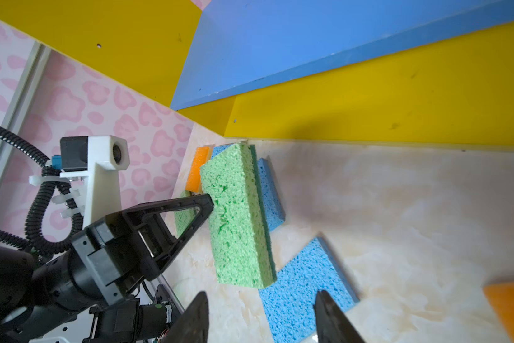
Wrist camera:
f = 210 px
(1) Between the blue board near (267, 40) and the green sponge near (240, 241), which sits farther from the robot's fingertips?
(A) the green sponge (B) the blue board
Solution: (B) the blue board
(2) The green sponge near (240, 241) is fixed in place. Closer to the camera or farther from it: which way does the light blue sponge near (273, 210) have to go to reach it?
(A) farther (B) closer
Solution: (B) closer
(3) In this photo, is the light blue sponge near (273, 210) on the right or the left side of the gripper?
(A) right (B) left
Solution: (A) right
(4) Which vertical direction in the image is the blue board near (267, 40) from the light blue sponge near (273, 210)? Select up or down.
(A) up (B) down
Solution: (A) up
